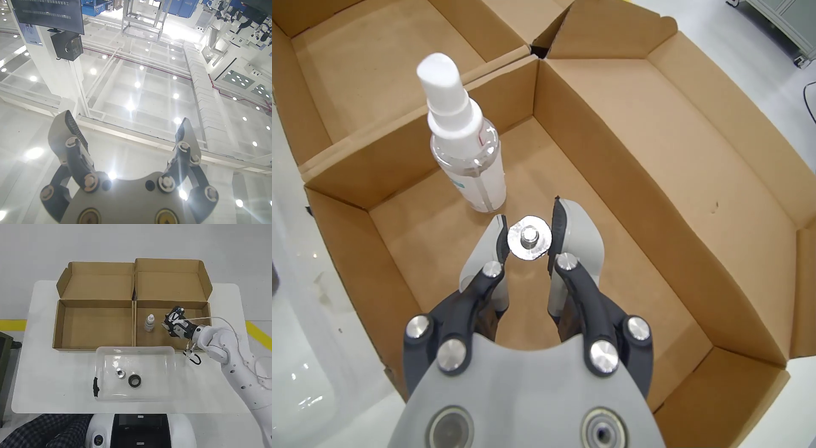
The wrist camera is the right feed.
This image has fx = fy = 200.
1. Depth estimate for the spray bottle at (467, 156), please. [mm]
About 108 mm.
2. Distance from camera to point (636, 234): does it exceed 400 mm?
No.
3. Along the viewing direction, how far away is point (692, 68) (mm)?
I'd say 257 mm.
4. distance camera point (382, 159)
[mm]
Estimated at 159 mm.
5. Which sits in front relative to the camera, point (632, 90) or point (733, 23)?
Point (632, 90) is in front.
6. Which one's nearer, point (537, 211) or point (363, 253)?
The nearer one is point (363, 253).
